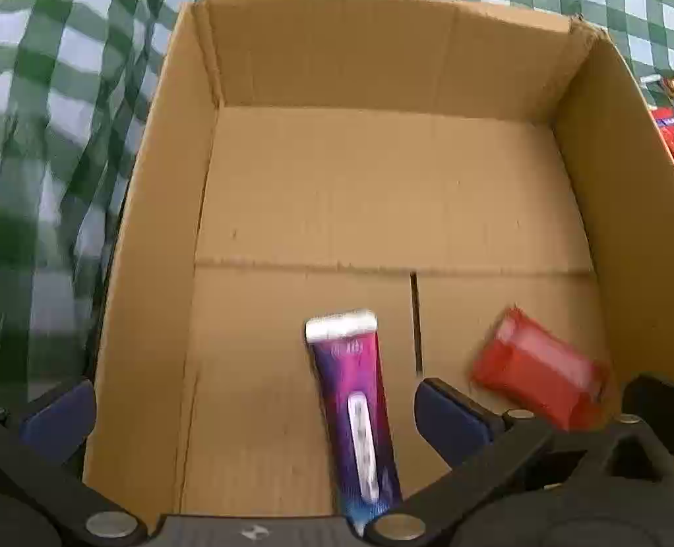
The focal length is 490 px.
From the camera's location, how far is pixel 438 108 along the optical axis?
1.144 feet

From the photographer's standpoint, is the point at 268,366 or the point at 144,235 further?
the point at 268,366

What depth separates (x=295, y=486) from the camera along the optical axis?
9.43 inches

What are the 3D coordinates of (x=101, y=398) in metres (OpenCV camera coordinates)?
(-0.083, 0.046, 0.157)

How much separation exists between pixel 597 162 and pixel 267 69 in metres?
0.24

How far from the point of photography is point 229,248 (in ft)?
0.96

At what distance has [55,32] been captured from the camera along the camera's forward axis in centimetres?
24.8

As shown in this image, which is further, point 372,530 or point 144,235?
point 144,235

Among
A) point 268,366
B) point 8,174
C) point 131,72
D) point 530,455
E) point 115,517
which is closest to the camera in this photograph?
point 115,517

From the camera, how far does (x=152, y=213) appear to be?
8.46 inches

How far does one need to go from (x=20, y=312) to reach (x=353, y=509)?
7.62 inches

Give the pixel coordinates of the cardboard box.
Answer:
(636, 166)

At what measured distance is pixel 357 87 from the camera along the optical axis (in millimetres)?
331

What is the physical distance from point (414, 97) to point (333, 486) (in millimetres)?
264

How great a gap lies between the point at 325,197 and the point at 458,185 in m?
0.09

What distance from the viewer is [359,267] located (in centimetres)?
29.7

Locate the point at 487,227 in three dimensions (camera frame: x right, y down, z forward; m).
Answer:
(0.101, -0.030, 0.316)

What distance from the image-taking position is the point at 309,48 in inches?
11.77

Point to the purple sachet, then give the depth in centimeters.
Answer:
(355,403), 25.1 centimeters
